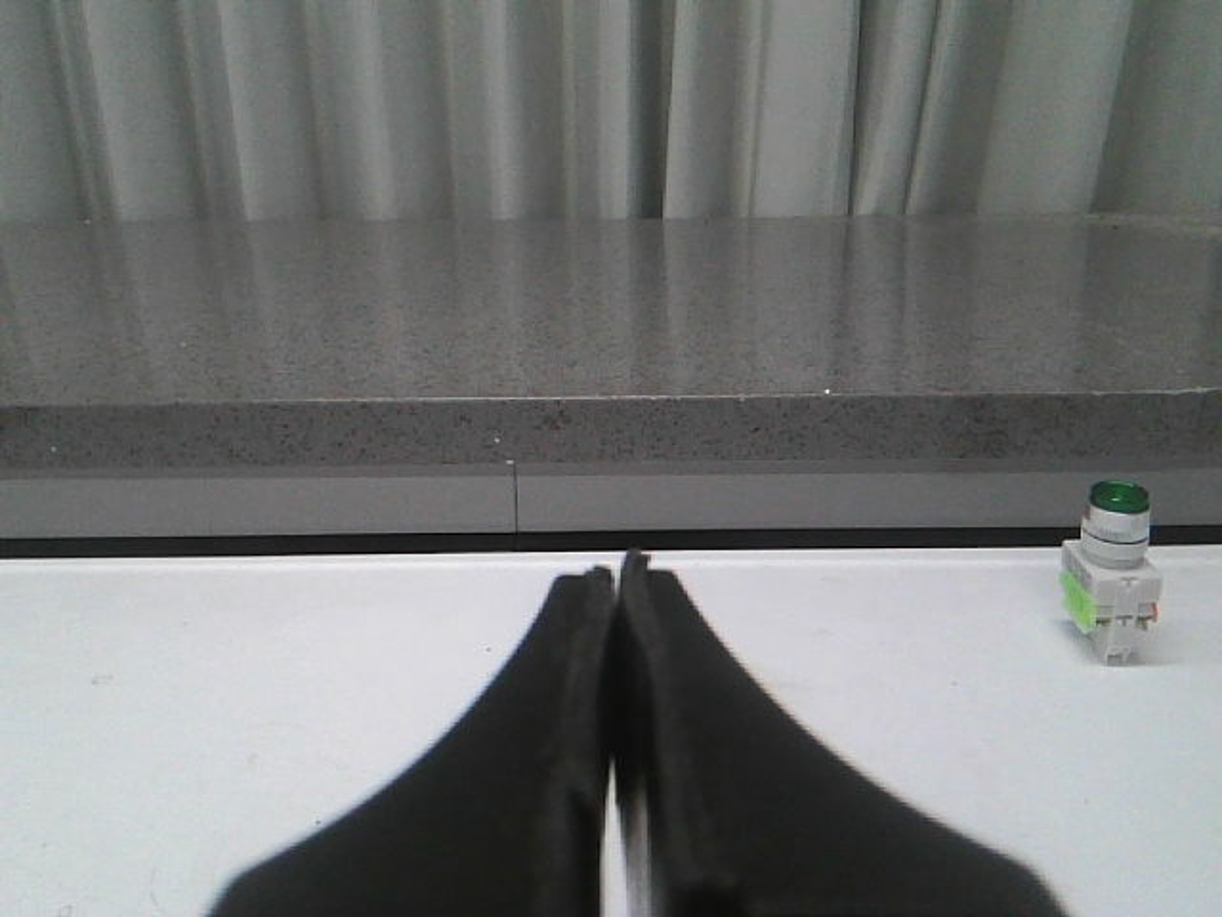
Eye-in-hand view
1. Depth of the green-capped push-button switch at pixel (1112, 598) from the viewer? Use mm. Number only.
424
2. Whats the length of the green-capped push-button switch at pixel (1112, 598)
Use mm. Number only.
84
